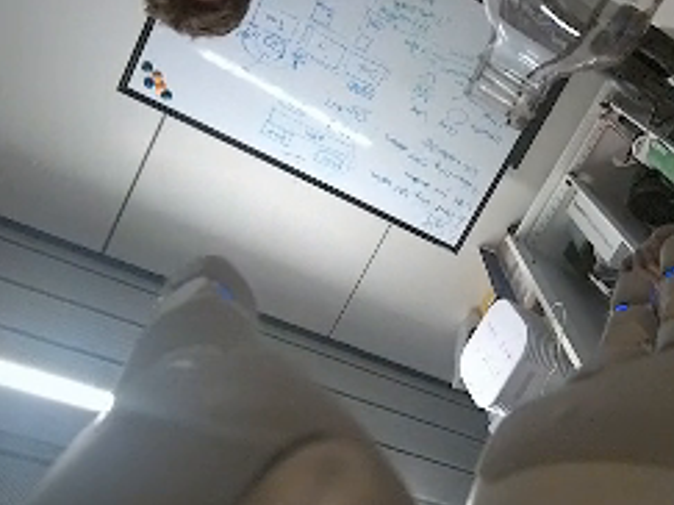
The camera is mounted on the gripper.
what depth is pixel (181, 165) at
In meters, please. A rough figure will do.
~2.42 m.

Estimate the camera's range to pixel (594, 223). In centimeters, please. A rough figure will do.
~206 cm.

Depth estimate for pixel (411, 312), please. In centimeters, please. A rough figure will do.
~269 cm.

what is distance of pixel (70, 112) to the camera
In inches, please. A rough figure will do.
~92 in.

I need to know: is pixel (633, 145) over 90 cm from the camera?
Yep.

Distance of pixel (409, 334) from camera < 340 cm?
Yep.

